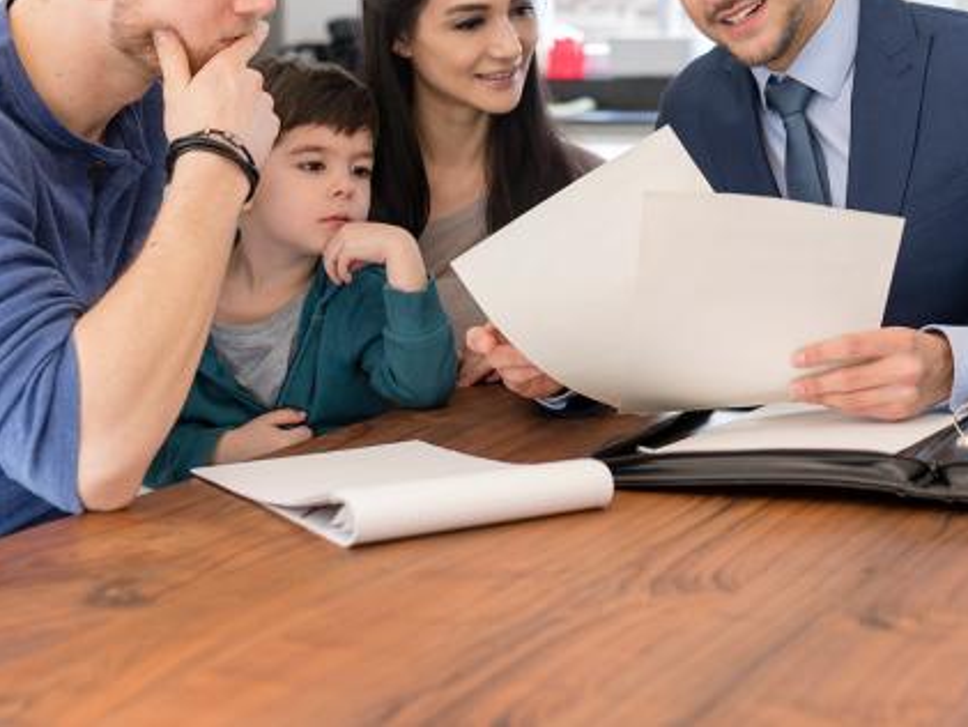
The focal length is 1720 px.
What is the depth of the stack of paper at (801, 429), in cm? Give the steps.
Edge pixels: (648, 450), (953, 418)
Real size: about 24.3 cm
Size in pixels = sqrt((953 - 648)^2 + (450 - 418)^2) = 307 px
Depth = focal length * real size / size in pixels = 1720 * 24.3 / 307 = 136.1 cm
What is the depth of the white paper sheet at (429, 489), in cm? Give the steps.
Edge pixels: (196, 471), (612, 500)
Real size: about 28.9 cm
Size in pixels = sqrt((612 - 196)^2 + (500 - 471)^2) = 417 px
Depth = focal length * real size / size in pixels = 1720 * 28.9 / 417 = 119.2 cm
